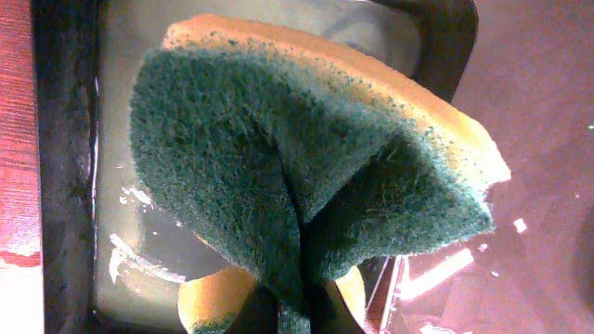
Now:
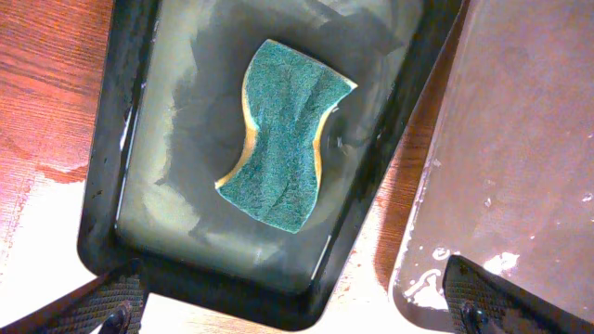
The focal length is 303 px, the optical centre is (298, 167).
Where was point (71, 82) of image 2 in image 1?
[15, 158]
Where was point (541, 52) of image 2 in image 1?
[569, 69]
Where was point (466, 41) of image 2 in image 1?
[476, 66]
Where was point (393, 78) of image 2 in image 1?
hidden
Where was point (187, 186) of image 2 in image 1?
[167, 258]
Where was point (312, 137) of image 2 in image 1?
hidden
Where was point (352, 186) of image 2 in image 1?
hidden
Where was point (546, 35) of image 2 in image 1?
[574, 49]
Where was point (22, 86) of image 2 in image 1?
out of view
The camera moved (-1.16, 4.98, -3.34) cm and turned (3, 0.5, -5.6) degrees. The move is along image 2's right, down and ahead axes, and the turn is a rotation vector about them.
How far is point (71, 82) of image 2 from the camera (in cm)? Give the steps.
Same point in image 1: (15, 158)
Lens distortion: small
Without the rotation = (15, 158) rotated by (-3, -0.5, 5.6) degrees = (12, 146)
Parallax in y = 146 - 82 = 64 px
Pixels from centre = 146 - 167 = -21 px
Depth = (focal length * move down - pixels from centre * move ahead) / parallax = (303 * 4.98 - (-21) * (-3.34)) / 64 = (1508.94 - 70.14) / 64 = 1438.8 / 64 = 22.5 cm
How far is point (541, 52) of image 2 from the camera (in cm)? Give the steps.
Same point in image 1: (569, 69)
Lens distortion: small
Without the rotation = (569, 69) rotated by (-3, -0.5, 5.6) degrees = (568, 113)
Parallax in y = 113 - 52 = 61 px
Pixels from centre = 113 - 167 = -54 px
Depth = (focal length * move down - pixels from centre * move ahead) / parallax = (303 * 4.98 - (-54) * (-3.34)) / 61 = (1508.94 - 180.36) / 61 = 1328.58 / 61 = 21.8 cm
